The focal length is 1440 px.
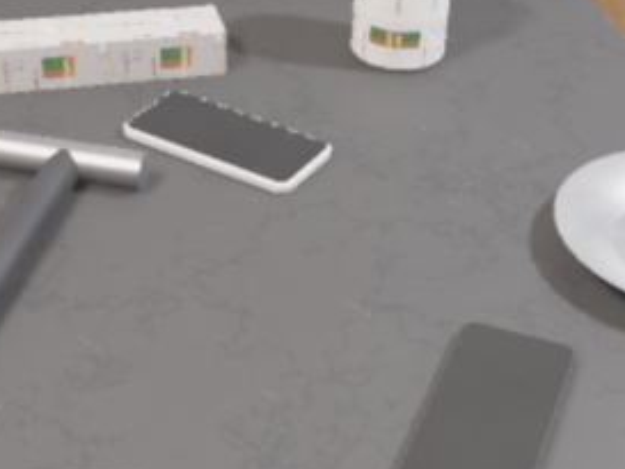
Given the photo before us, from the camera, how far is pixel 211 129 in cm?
107.5

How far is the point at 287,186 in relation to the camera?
3.349 feet

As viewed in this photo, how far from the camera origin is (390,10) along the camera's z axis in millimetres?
1140

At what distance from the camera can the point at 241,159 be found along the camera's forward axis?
104.4 cm

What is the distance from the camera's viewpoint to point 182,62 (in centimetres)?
114.4

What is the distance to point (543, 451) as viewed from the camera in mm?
808

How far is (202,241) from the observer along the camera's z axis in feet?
3.192

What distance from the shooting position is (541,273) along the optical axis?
0.958 m

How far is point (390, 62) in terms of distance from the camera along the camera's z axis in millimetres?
1166
